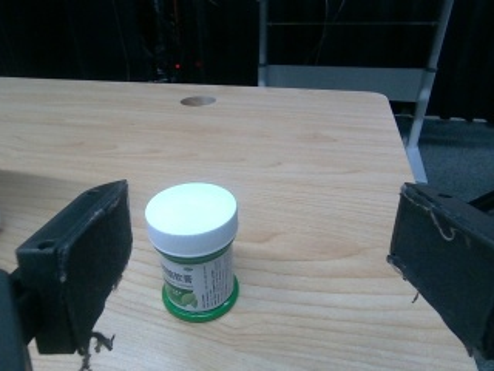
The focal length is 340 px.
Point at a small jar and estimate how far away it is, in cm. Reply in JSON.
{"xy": [190, 214], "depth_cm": 14.4}
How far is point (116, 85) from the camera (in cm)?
56.1
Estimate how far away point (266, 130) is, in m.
0.37
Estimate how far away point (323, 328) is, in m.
0.15
